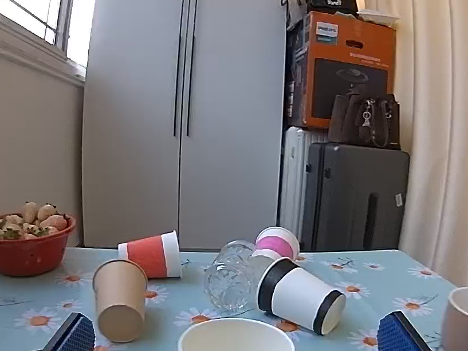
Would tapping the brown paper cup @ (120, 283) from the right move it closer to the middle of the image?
no
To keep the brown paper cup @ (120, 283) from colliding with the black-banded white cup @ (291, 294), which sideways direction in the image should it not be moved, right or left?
right
